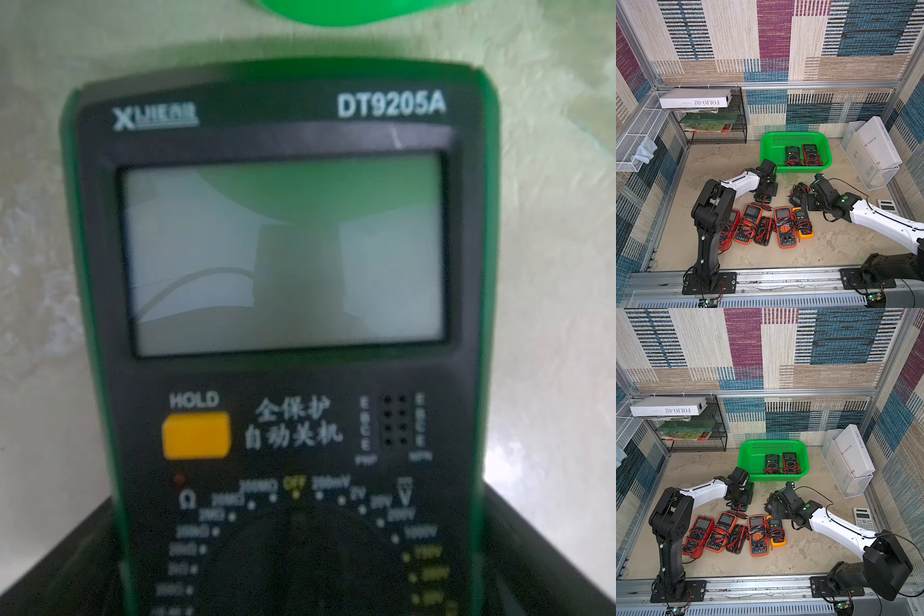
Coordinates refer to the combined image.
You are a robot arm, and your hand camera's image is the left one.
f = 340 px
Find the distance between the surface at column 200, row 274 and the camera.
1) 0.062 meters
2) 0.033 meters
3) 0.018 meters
1
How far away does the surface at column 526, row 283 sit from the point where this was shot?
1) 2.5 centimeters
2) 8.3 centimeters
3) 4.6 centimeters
2
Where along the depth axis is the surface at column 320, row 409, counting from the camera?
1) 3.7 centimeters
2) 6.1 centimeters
2
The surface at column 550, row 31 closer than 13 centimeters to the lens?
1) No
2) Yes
2
